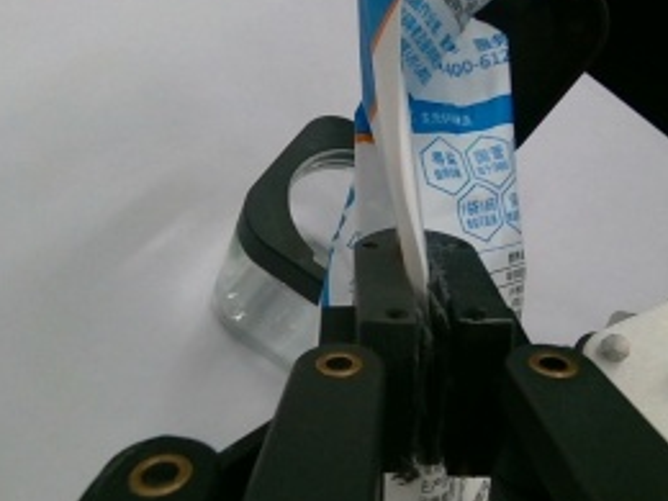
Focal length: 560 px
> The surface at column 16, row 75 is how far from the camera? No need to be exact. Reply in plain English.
Along the camera's viewing axis, the surface at column 16, row 75 is 28 centimeters out.
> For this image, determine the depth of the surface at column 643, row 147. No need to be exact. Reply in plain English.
The camera is separated from the surface at column 643, row 147 by 45 centimeters.
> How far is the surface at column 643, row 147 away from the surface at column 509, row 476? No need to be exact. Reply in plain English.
The actual distance between the surface at column 643, row 147 and the surface at column 509, row 476 is close to 45 centimeters.
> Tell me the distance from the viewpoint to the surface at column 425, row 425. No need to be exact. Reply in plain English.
The surface at column 425, row 425 is at a depth of 9 centimeters.
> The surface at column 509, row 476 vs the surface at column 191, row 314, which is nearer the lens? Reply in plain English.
From the camera's viewpoint, the closer of the surface at column 509, row 476 and the surface at column 191, row 314 is the surface at column 509, row 476.
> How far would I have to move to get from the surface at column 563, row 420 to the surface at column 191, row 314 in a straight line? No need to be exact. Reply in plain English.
The distance separating the surface at column 563, row 420 and the surface at column 191, row 314 is roughly 21 centimeters.
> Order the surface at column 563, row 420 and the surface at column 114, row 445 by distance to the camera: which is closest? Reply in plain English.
Of the surface at column 563, row 420 and the surface at column 114, row 445, the one in front from the camera's view is the surface at column 563, row 420.
